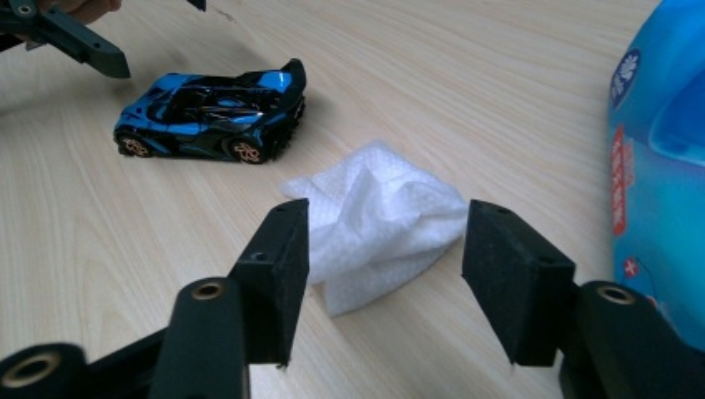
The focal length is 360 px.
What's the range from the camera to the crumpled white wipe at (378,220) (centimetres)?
14.7 centimetres.
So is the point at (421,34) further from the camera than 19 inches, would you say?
No.
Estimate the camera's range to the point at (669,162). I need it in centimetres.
12.4 centimetres.
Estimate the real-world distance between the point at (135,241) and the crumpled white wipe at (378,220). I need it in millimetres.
151 millimetres.
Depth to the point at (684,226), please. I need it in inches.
4.3 inches.
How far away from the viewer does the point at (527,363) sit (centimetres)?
7.6 centimetres.
